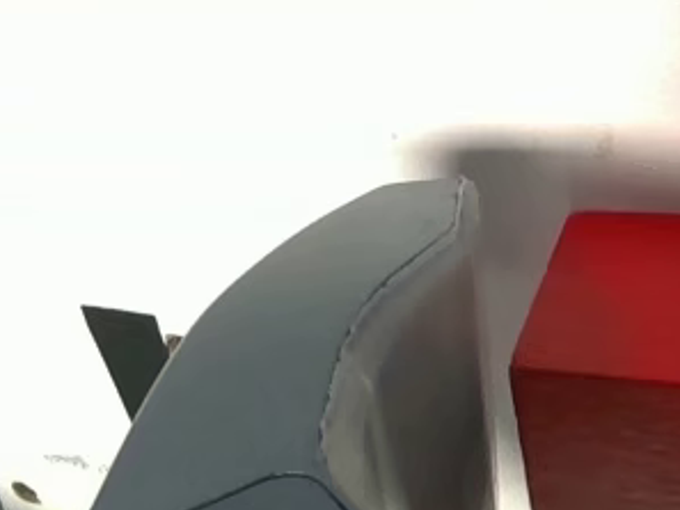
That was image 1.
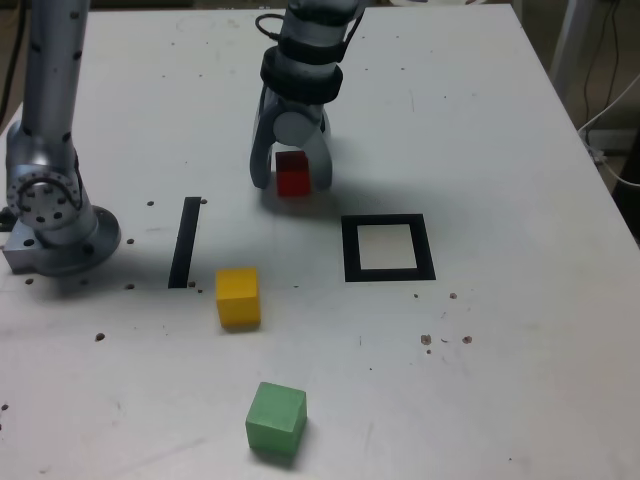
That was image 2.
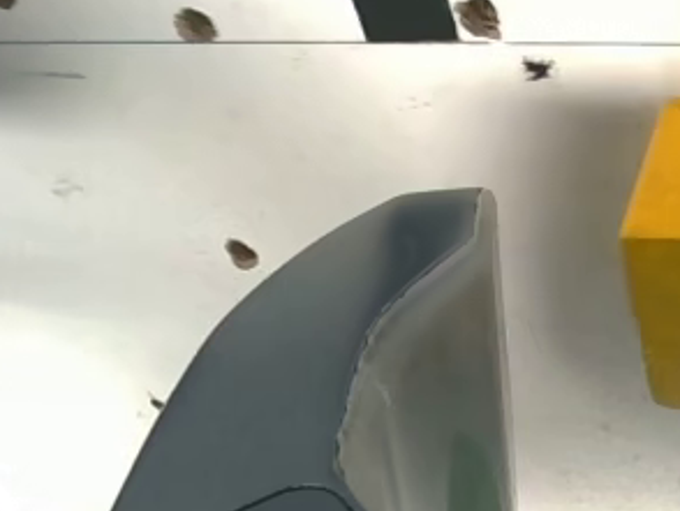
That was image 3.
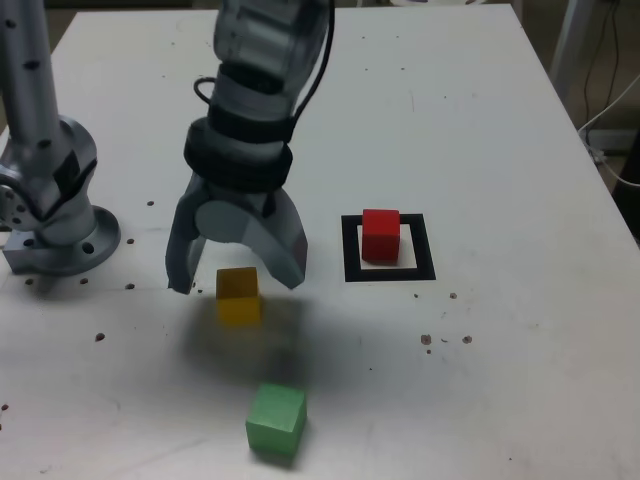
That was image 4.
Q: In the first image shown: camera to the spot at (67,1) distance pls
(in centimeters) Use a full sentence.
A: In camera coordinates, the spot at (67,1) has a depth of 16.3 cm.
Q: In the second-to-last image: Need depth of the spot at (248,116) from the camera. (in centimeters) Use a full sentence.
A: The spot at (248,116) lies at roughly 21.0 cm from the camera.
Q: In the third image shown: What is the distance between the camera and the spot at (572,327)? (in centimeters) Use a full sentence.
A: From the lens, the spot at (572,327) is about 20.9 cm away.
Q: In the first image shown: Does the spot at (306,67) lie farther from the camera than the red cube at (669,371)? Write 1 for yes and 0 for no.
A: 1
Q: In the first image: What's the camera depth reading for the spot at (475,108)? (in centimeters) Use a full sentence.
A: The spot at (475,108) has a depth from the camera of 14.1 cm.
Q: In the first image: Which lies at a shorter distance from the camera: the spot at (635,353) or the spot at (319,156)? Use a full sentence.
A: Measured from the camera, the closer of the spot at (635,353) and the spot at (319,156) is the spot at (635,353).
